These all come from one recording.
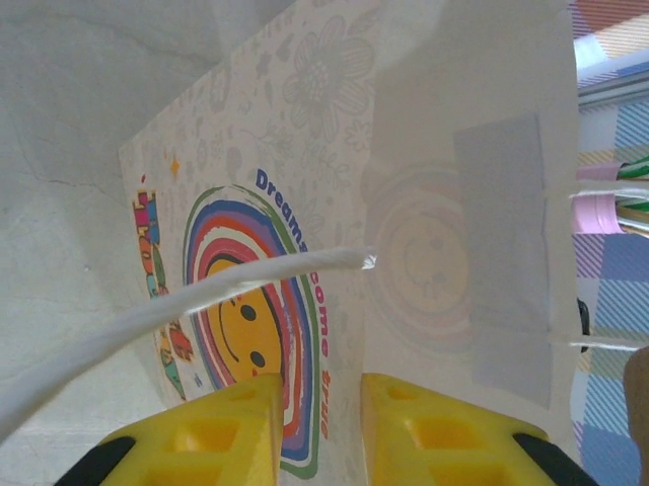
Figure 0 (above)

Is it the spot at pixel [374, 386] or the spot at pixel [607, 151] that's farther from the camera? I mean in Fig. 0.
spot at pixel [607, 151]

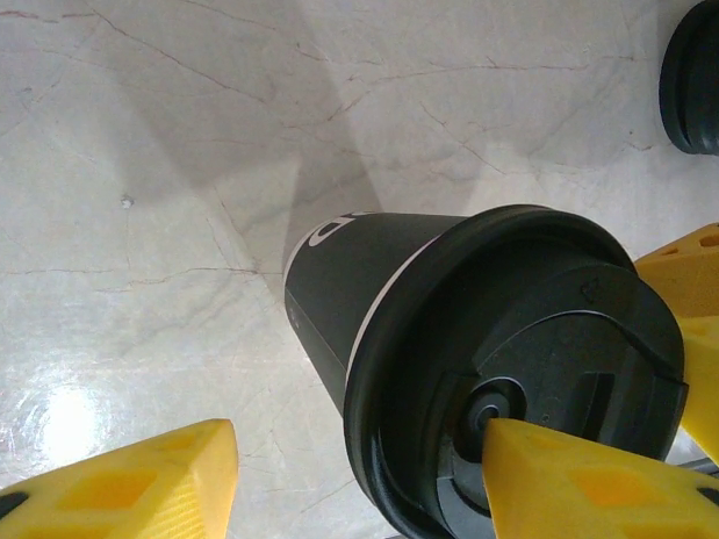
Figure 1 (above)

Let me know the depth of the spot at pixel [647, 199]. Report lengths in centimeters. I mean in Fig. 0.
54

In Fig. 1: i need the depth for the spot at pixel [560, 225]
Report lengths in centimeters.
10

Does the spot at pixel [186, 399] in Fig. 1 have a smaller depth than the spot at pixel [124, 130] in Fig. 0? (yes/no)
Yes

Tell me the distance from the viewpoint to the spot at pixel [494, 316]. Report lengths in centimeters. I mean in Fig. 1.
9

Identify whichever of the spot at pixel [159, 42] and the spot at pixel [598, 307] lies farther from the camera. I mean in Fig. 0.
spot at pixel [598, 307]

